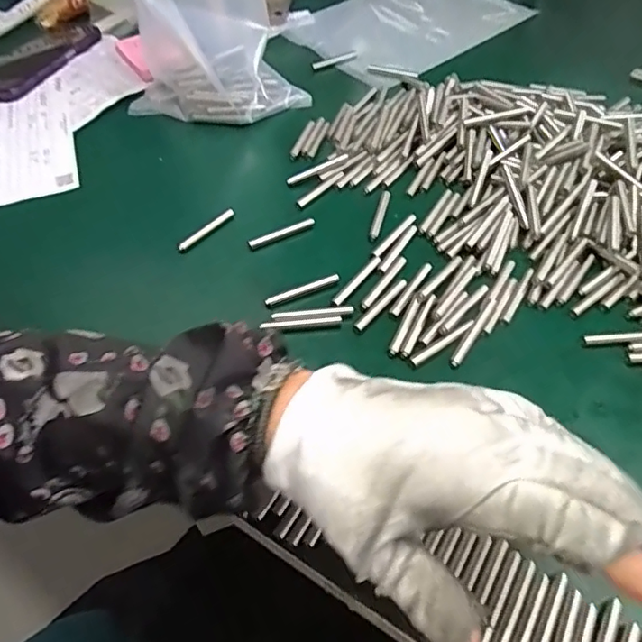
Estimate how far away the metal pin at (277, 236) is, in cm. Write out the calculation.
Edges: (248, 246), (314, 221)
Physical size ≈ 5.8 cm
Size in pixels = √((314 - 248)² + (246 - 221)²) = 71 px
Focal length ≈ 550 px
Depth = focal length × physical size / size in pixels = 550 × 5.8 / 71 = 44.9 cm
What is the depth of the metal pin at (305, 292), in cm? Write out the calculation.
Edges: (264, 304), (339, 277)
Physical size ≈ 5.9 cm
Size in pixels = √((339 - 264)² + (304 - 277)²) = 80 px
Depth = focal length × physical size / size in pixels = 550 × 5.9 / 80 = 40.6 cm
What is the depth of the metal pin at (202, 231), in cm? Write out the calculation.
Edges: (178, 251), (233, 210)
Physical size ≈ 5.7 cm
Size in pixels = √((233 - 178)² + (251 - 210)²) = 69 px
Depth = focal length × physical size / size in pixels = 550 × 5.7 / 69 = 45.4 cm
